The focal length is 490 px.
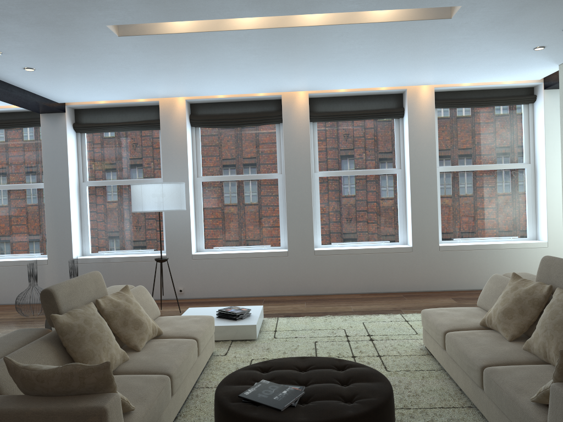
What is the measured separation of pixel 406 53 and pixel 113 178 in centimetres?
486

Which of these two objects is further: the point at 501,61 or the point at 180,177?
the point at 180,177

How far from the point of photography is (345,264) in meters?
7.26

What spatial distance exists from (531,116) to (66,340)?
7.14 m

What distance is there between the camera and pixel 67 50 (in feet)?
15.7

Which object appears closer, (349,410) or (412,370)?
(349,410)

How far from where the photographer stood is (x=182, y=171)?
7324 mm

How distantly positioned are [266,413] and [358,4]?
3133mm

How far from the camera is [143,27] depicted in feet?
14.6

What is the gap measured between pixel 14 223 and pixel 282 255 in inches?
171

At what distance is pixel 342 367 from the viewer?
3172mm

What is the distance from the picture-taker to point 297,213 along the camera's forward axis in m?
7.27

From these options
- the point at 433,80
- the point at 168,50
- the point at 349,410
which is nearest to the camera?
the point at 349,410

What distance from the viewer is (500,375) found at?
9.35 ft

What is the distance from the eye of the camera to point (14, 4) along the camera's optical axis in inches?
144

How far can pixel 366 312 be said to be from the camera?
6060mm

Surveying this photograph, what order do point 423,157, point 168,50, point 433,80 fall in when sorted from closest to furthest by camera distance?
point 168,50 → point 433,80 → point 423,157

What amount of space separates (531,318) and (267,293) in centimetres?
439

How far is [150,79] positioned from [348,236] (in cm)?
369

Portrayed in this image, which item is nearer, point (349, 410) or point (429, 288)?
point (349, 410)

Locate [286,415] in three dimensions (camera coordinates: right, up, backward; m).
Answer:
(0.02, -1.04, -2.48)

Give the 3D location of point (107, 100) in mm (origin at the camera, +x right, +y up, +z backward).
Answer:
(-2620, 1660, -7341)

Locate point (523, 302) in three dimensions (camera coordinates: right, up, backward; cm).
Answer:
(174, -66, -351)
